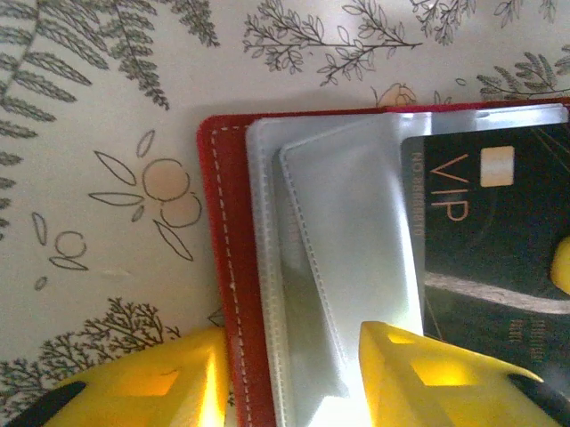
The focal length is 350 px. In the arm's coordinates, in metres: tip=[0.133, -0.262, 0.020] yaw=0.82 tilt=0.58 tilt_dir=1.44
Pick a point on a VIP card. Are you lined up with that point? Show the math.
VIP card: pixel (485, 266)
Where the gripper would land: (292, 339)
Offset right in the image ≈ 0.058 m
Offset up in the image ≈ 0.016 m
Image right, in the arm's axes = (cos(yaw), sin(yaw)) = (cos(0.82), sin(0.82)) = (0.682, 0.731)
Image up, in the arm's axes = (-sin(yaw), cos(yaw)) = (-0.731, 0.682)
Move = offset right × image right + offset up × image up = 0.058 × (0.682, 0.731) + 0.016 × (-0.731, 0.682) = (0.028, 0.053) m
New position = tip + move = (0.133, -0.262) + (0.028, 0.053) = (0.161, -0.209) m
Length of the move = √(0.028² + 0.053²) = 0.060 m
Lined up (within 0.02 m)? 0.060 ≥ 0.02, so no
